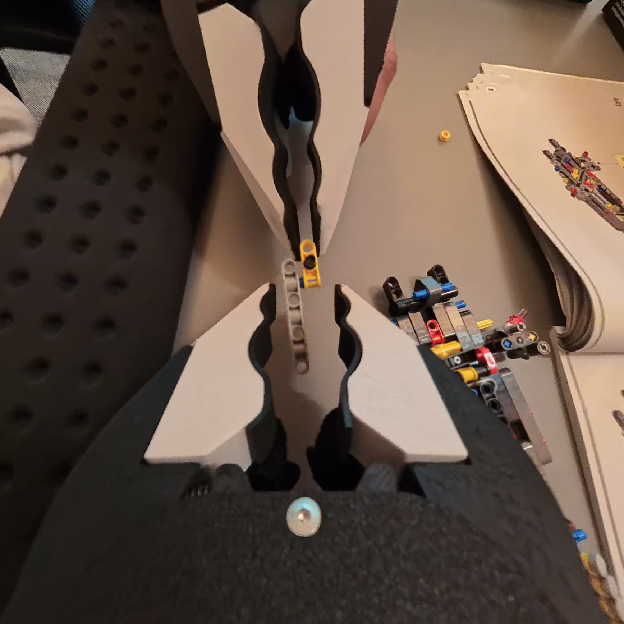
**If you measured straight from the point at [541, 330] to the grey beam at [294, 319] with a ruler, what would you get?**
Somewhere around 0.175 m.

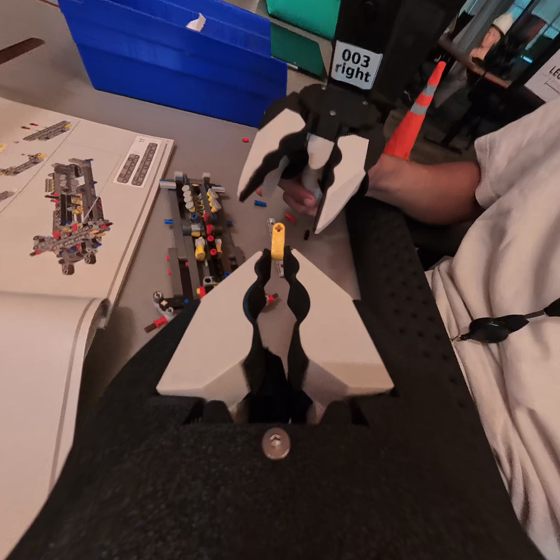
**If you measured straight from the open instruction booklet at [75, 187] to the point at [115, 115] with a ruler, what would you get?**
Somewhere around 0.158 m.

